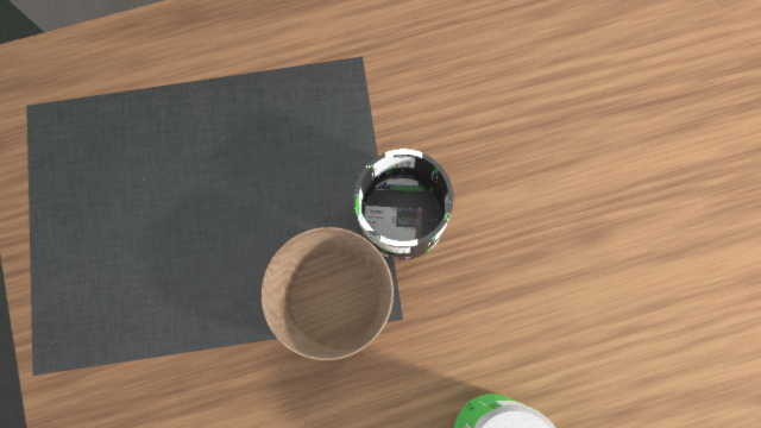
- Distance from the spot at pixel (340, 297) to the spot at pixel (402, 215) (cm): 10.0
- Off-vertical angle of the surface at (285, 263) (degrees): 9
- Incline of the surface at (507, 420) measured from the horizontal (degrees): 0
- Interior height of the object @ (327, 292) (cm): 7.0
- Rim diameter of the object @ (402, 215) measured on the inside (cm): 7.7
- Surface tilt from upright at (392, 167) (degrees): 0
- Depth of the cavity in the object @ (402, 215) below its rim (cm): 7.8
